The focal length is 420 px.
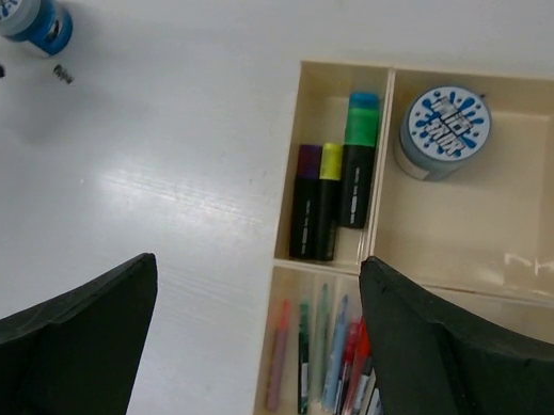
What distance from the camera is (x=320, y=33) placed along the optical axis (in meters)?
0.41

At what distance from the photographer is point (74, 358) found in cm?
8.9

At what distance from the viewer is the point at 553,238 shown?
33.8 centimetres

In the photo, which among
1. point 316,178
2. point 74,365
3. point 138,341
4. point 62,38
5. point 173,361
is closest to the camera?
point 74,365

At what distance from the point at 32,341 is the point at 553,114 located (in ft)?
1.38

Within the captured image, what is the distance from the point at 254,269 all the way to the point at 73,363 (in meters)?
0.32

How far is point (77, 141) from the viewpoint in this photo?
442 millimetres

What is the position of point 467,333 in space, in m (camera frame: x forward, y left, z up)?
(0.080, -0.036, -0.024)

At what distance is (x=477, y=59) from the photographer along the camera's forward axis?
38.9cm

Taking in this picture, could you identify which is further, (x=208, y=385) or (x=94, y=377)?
(x=208, y=385)

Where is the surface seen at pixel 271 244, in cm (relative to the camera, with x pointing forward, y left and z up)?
(40.2, 0.5, -3.6)

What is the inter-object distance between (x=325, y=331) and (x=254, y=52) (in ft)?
0.92

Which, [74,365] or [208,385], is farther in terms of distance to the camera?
[208,385]

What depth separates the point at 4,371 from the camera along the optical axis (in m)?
0.07

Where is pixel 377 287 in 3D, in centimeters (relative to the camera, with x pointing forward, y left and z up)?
(12.5, -3.0, -2.4)

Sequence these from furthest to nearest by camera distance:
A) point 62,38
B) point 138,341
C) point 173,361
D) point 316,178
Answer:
point 62,38 > point 173,361 > point 316,178 > point 138,341

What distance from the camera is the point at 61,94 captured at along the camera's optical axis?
45.0cm

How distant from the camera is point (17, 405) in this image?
2.73 inches

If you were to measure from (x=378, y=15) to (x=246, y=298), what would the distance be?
30.2 centimetres

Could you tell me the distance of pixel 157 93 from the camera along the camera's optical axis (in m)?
0.43

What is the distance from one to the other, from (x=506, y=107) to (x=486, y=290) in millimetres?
161

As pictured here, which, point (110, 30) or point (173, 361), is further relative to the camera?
point (110, 30)

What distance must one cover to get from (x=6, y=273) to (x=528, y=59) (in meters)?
0.56
